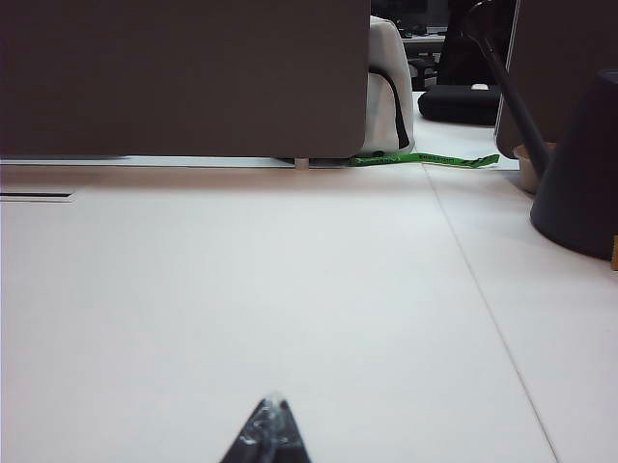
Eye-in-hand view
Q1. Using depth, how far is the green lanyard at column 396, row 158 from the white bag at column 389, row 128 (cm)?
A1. 5.2

